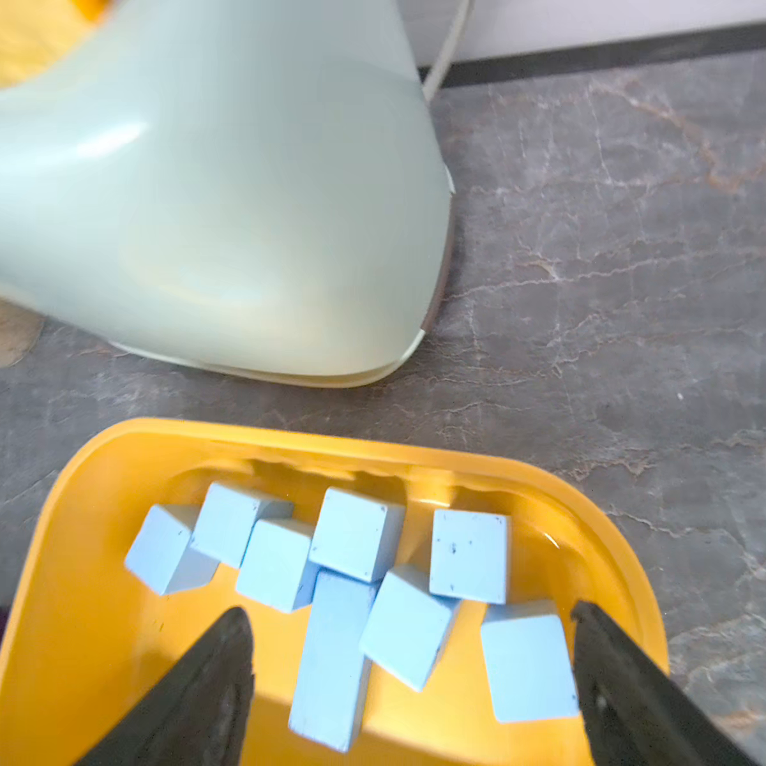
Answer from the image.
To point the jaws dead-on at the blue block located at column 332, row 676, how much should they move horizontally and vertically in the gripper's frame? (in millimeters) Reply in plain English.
Translate 35 mm to the left and 100 mm down.
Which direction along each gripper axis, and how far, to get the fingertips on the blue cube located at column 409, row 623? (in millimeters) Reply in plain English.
Measured from the fingertips in the gripper frame, the blue cube located at column 409, row 623 lies 2 mm to the left, 67 mm down and 48 mm forward.
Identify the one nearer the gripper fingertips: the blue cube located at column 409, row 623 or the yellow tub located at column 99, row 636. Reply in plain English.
That would be the blue cube.
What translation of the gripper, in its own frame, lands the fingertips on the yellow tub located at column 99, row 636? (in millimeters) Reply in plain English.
In the end effector's own frame, reaching the yellow tub located at column 99, row 636 takes a move of 156 mm to the left, 113 mm down and 73 mm forward.
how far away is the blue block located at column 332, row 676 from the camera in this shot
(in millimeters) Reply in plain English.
That's 184 mm.
